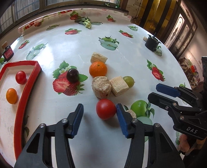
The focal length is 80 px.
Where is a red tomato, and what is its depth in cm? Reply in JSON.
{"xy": [105, 109], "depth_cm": 11.1}
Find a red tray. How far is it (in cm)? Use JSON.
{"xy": [38, 67], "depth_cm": 13.8}
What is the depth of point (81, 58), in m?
0.192
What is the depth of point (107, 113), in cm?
10.9
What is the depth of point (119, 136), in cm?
11.3
